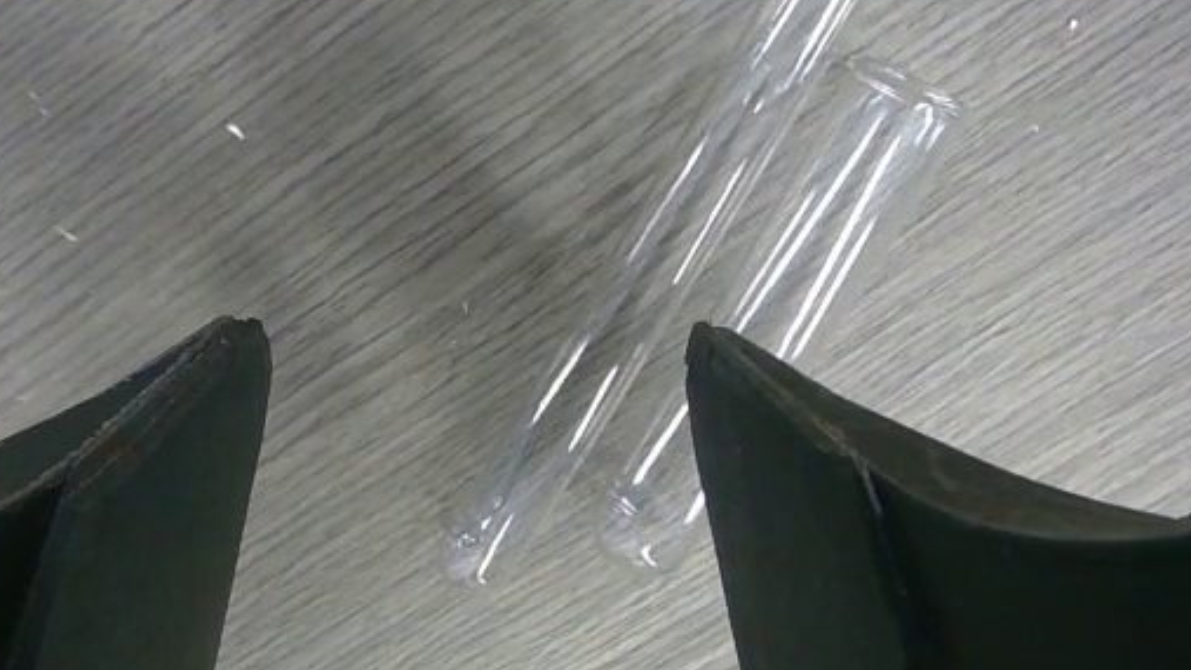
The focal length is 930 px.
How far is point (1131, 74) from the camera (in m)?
0.161
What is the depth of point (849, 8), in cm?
15.5
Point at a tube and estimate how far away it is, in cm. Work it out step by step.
Location: (741, 123)
Endpoints: (659, 190), (725, 230)
Size in the image = sqrt((725 - 659)^2 + (230 - 190)^2) = 77 px
Physical size: about 1.4 cm
Depth = focal length * physical size / size in the image = 930 * 1.4 / 77 = 16.9 cm
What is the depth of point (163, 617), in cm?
10.3
